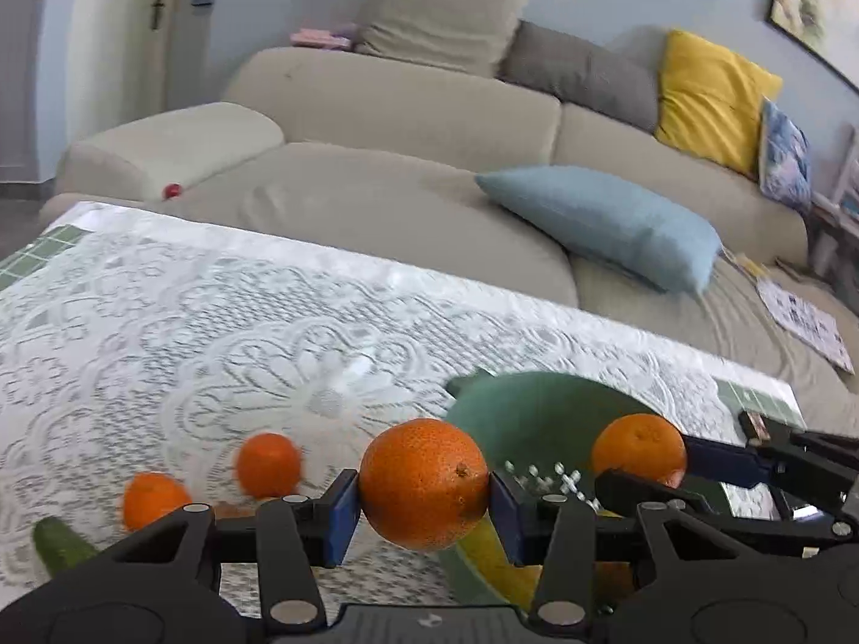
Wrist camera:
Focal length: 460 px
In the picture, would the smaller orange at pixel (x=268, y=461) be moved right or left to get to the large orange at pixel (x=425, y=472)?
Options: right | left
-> right
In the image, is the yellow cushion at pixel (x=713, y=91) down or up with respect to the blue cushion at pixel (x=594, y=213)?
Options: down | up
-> up
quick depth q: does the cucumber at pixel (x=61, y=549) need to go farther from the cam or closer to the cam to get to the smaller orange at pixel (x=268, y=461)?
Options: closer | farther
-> farther
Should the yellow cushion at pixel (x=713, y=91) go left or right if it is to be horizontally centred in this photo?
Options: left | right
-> left
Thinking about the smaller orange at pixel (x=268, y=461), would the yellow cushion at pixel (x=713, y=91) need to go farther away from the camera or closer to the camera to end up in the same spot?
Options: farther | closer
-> closer
